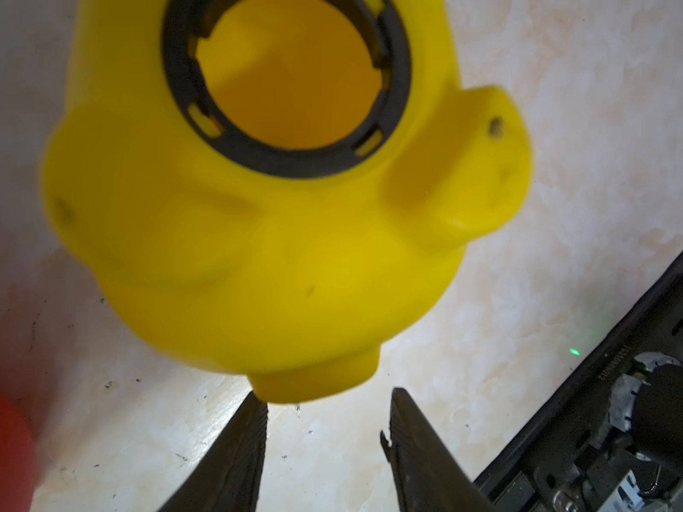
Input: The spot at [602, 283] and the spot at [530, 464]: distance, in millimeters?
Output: Somewhere around 130 millimeters.
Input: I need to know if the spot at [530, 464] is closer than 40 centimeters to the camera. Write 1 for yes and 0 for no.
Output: 1
